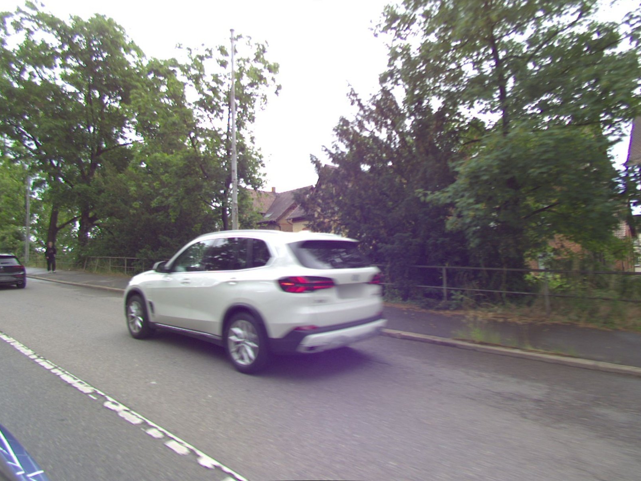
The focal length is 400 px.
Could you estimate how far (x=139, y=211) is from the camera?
1953cm

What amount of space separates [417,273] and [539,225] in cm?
548

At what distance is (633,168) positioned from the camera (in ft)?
26.3

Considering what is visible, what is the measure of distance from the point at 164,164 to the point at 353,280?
16.9m

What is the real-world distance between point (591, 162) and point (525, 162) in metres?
1.22

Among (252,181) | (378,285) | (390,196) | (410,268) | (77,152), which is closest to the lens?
(378,285)

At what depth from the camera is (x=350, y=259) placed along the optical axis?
4.07 m

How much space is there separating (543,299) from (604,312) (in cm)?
121

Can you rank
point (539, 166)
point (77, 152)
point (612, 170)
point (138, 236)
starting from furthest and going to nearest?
point (77, 152) > point (138, 236) > point (612, 170) > point (539, 166)

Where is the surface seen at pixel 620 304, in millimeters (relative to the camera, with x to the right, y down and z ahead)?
(5027, 1036, 6705)

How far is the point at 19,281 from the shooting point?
587 inches

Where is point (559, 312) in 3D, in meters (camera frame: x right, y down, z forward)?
(4.54, 1.33, 7.61)

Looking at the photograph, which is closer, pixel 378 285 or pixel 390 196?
pixel 378 285

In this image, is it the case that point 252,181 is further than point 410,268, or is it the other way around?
point 252,181

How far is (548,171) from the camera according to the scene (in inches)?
316

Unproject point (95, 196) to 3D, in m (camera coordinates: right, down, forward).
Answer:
(-13.58, -2.58, 24.16)

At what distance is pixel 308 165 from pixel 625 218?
8189mm

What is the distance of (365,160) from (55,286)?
650 inches

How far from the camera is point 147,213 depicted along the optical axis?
21.1 meters

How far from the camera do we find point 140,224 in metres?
19.3

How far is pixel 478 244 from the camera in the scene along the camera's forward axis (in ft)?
31.7

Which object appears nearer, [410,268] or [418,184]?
[410,268]

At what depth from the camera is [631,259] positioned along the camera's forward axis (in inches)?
384
